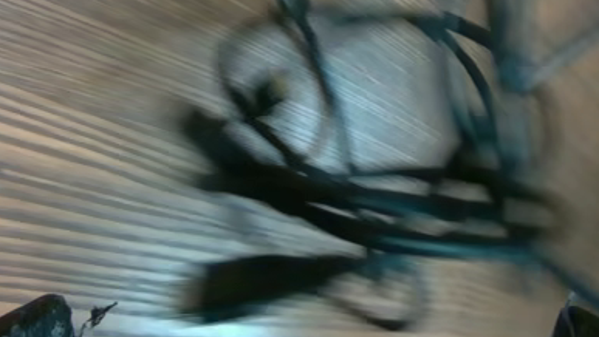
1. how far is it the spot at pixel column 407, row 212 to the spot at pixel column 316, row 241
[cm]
8.3
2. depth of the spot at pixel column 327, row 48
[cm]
27.9
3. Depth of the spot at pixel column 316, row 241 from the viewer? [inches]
13.0
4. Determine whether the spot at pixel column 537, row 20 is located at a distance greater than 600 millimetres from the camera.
No.
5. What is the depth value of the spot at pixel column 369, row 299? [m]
0.387
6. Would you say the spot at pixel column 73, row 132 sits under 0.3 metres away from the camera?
Yes.
